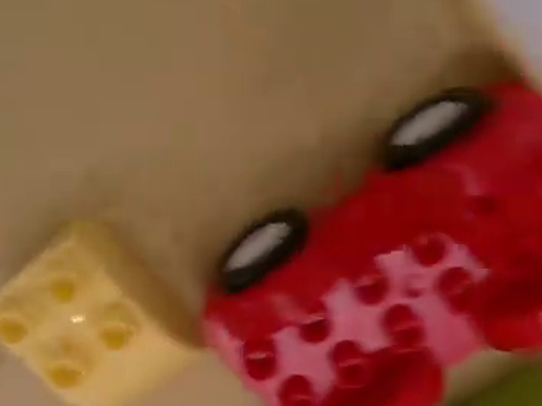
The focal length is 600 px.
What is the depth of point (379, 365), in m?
0.141
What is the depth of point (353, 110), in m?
0.147
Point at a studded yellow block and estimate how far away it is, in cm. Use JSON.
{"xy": [87, 316], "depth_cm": 14.2}
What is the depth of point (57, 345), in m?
0.144
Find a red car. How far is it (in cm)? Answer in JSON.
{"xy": [477, 243], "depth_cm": 13.1}
